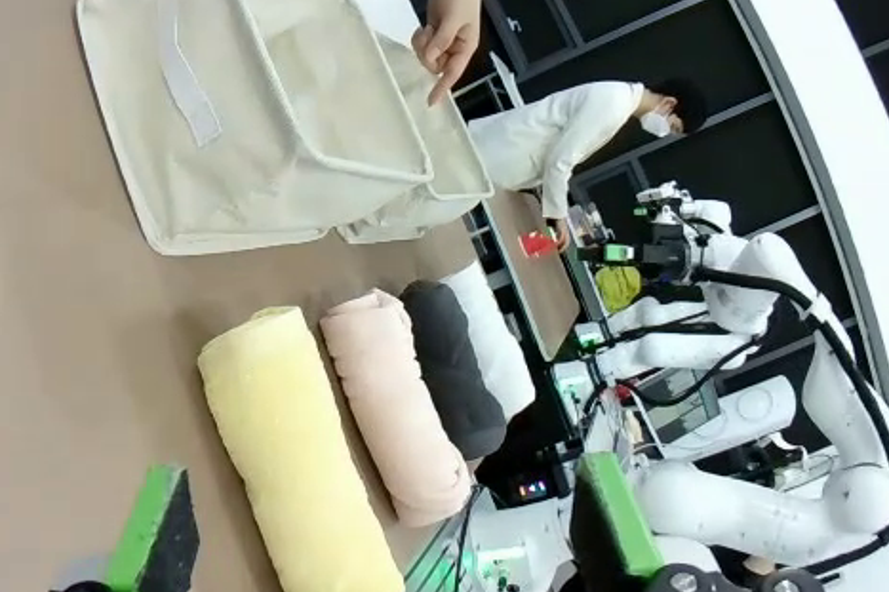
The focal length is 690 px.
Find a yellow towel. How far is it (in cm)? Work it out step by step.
Position in the image: (299, 465)
Opposite edges: (246, 494), (351, 455)
Apparent size = sqrt((351 - 246)**2 + (494 - 455)**2) = 112 px
True size ~ 7.4 cm
Depth = focal length * true size / apparent size = 690 * 7.4 / 112 = 45.6 cm
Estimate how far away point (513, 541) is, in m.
1.071
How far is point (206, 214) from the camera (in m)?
0.451
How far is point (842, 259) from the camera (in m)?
3.977
